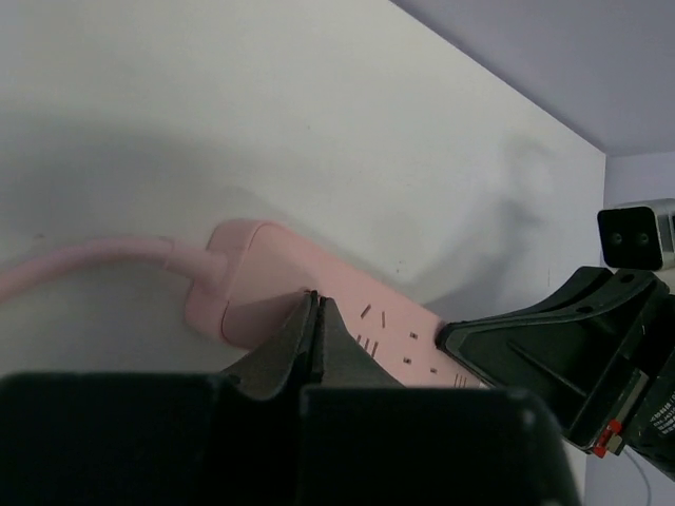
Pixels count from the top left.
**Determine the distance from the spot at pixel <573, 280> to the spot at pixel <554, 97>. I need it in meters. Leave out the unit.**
0.21

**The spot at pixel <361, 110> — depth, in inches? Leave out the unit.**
8

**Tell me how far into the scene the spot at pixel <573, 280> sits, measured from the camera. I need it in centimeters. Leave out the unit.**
26

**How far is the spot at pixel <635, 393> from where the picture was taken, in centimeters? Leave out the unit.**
21

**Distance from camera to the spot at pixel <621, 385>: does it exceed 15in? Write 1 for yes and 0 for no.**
0

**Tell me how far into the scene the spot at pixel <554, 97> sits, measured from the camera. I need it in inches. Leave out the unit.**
15

